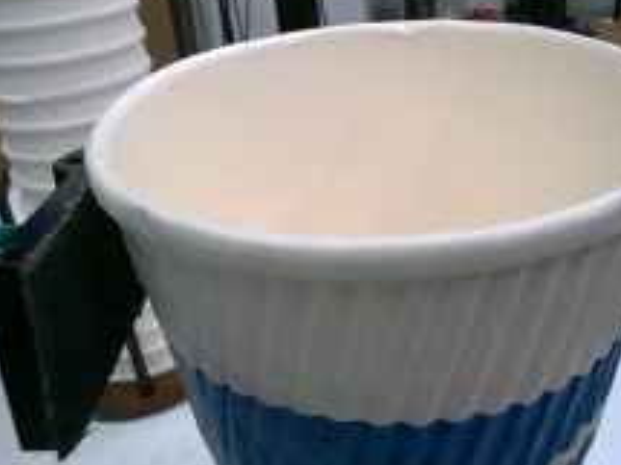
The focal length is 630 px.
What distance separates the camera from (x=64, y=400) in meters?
0.079

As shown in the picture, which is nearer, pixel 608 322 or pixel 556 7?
pixel 608 322

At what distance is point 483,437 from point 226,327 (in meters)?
0.030

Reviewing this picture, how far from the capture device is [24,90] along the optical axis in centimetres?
27.0

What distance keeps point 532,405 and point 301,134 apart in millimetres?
61

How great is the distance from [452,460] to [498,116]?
0.058 meters

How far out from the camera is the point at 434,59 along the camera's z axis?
4.10 inches

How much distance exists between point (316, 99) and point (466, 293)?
0.061 metres

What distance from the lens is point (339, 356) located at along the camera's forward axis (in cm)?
6.1

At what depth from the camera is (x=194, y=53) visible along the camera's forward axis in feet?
6.593

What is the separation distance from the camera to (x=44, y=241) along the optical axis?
2.91 inches

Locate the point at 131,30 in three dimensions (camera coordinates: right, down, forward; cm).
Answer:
(-8.2, -9.3, 28.6)

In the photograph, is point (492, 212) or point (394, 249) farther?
point (492, 212)

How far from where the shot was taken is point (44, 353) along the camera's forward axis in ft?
0.244

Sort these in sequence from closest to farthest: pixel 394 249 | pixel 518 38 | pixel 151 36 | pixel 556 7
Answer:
pixel 394 249 < pixel 518 38 < pixel 151 36 < pixel 556 7

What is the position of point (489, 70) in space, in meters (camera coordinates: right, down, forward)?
(0.029, -0.027, 0.101)

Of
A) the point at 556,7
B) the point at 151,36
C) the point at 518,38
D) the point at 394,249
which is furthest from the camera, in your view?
the point at 556,7

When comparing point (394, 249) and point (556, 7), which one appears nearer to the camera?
point (394, 249)

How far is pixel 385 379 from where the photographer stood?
6.2cm

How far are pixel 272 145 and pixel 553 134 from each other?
46 millimetres

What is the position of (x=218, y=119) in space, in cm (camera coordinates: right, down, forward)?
(-1.5, -1.8, 10.1)

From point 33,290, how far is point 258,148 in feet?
0.152

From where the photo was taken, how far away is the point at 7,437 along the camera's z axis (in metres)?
0.335
